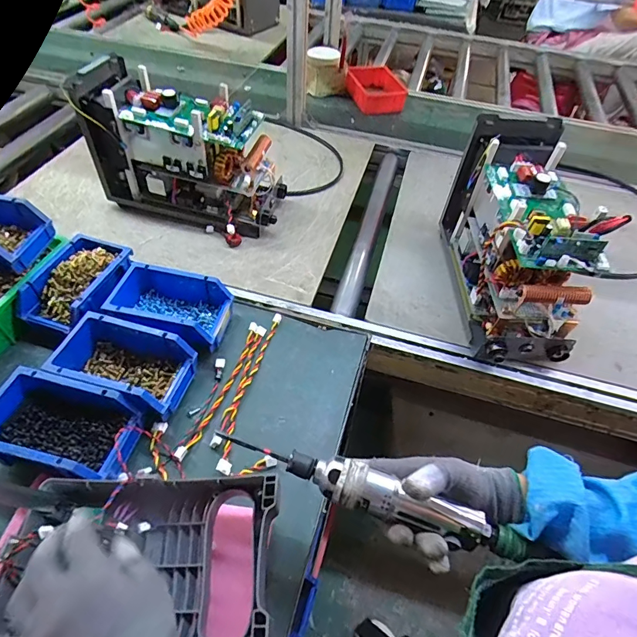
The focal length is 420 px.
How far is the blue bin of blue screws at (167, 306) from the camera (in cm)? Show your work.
Opposite edges: (119, 281), (227, 325)
Real size ≈ 17.9 cm
Size in pixels = √((227 − 119)² + (325 − 281)²) = 117 px
Distance from the camera = focal length × real size ÷ size in pixels = 420 × 17.9 ÷ 117 = 64.3 cm
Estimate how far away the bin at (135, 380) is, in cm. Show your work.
Opposite edges: (69, 333), (188, 388)
Real size ≈ 17.8 cm
Size in pixels = √((188 − 69)² + (388 − 333)²) = 131 px
Distance from the camera = focal length × real size ÷ size in pixels = 420 × 17.8 ÷ 131 = 57.1 cm
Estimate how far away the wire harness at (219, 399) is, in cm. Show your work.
Opposite edges: (258, 326), (178, 462)
Real size ≈ 22.7 cm
Size in pixels = √((258 − 178)² + (462 − 326)²) = 158 px
Distance from the camera = focal length × real size ÷ size in pixels = 420 × 22.7 ÷ 158 = 60.3 cm
